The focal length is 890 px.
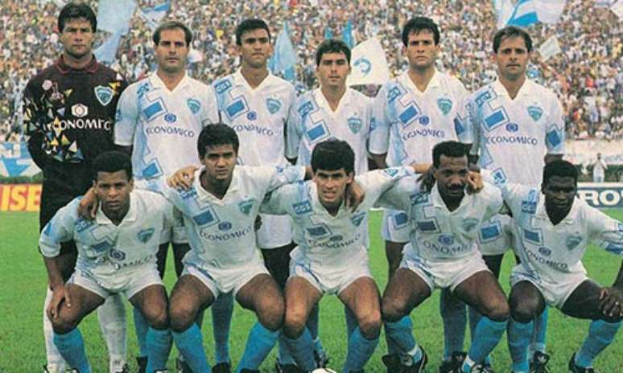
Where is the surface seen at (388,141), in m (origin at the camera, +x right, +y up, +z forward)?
(0.48, 0.28, 5.54)

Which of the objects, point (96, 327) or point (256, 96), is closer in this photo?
point (256, 96)

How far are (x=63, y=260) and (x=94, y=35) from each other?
1.33 m

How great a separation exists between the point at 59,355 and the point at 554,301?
112 inches

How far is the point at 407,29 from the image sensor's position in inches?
216

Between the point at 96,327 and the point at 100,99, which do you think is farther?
the point at 96,327

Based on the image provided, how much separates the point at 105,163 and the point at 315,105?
57.2 inches

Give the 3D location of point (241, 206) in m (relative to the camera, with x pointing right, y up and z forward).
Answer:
(-0.39, -0.11, 4.89)

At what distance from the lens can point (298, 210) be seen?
194 inches

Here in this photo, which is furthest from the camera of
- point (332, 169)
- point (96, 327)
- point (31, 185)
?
point (31, 185)

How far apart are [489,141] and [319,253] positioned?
1278 millimetres

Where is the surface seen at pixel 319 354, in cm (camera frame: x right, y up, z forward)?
(5, -102, 540)

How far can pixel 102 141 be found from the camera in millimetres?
5215

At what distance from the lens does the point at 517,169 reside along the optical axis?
17.5ft

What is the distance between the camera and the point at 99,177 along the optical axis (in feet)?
15.3

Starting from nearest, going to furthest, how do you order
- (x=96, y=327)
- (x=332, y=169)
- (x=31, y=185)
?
(x=332, y=169) → (x=96, y=327) → (x=31, y=185)

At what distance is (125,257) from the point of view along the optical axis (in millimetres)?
4898

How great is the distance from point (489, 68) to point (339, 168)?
20239 mm

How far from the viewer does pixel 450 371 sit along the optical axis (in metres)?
5.29

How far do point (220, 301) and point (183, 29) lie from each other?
1.64 meters

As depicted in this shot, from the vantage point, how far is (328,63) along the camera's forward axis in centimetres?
541

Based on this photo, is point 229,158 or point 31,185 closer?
point 229,158

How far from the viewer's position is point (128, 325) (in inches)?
280
